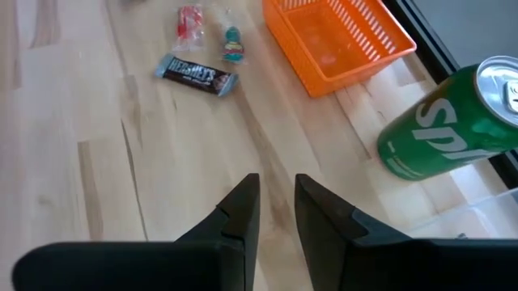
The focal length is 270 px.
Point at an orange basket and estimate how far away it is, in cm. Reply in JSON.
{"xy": [342, 39], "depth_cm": 32.9}
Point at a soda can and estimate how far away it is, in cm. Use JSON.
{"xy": [456, 129], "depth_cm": 17.9}
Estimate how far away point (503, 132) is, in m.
0.163
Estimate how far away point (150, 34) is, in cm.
31.0
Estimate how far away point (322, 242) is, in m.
0.075
